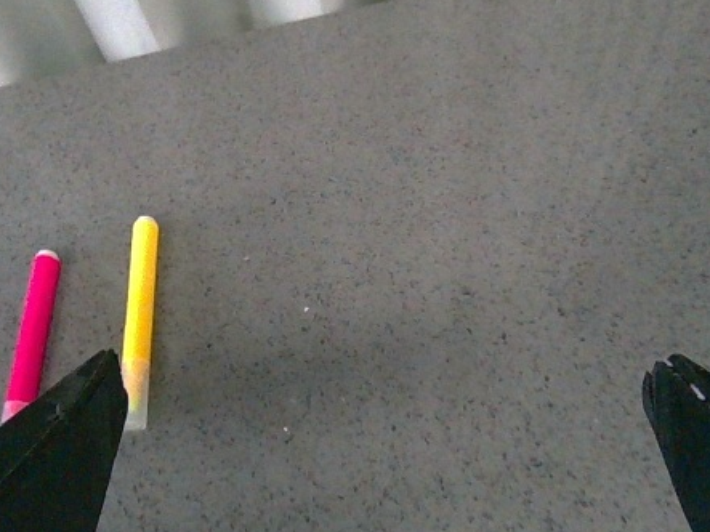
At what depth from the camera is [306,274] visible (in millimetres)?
372

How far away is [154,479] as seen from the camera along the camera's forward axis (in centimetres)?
31.9

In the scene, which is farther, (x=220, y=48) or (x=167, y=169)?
(x=220, y=48)

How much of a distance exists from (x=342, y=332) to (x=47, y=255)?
191mm

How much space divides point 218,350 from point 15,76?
33.7cm

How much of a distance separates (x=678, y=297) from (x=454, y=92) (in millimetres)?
196

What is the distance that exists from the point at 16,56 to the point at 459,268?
0.412m

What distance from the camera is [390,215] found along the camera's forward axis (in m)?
0.389

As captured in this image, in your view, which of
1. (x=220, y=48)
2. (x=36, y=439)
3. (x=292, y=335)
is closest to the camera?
(x=36, y=439)

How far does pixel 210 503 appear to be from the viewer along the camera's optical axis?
311 millimetres

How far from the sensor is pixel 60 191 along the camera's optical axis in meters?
0.430

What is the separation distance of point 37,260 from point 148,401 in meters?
0.121

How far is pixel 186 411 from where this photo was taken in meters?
0.336

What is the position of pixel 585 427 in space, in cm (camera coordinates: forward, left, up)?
(31.4, -11.0, -7.7)

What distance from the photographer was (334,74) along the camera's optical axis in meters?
0.463

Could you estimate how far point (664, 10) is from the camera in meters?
0.462

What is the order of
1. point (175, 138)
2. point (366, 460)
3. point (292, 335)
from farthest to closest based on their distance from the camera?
point (175, 138) > point (292, 335) > point (366, 460)

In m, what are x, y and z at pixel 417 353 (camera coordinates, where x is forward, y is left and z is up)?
(0.341, -0.032, -0.046)

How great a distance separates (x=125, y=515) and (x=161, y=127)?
26.6 centimetres

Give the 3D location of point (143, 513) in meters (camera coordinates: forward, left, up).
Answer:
(0.312, 0.103, -0.120)

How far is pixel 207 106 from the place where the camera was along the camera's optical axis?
460 millimetres

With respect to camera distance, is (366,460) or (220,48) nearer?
(366,460)

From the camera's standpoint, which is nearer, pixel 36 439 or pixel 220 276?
pixel 36 439
